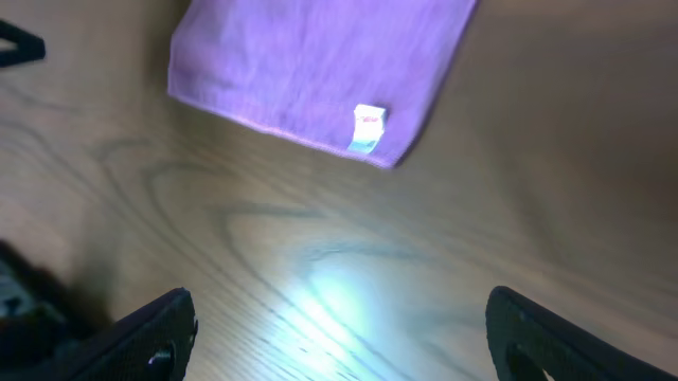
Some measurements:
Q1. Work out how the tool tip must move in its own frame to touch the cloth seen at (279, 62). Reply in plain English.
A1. Shift 5.2 centimetres to the left, 4.7 centimetres up and 25.1 centimetres forward.

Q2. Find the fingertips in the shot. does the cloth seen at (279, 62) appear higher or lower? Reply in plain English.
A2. In the shot, the cloth seen at (279, 62) appears higher than the fingertips.

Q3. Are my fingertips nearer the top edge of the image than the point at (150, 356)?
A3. Yes.

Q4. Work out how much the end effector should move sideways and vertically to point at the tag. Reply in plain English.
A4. Adjust 2.3 centimetres to the right and 0.2 centimetres up.

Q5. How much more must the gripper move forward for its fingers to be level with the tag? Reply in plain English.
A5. Still 18.2 centimetres.

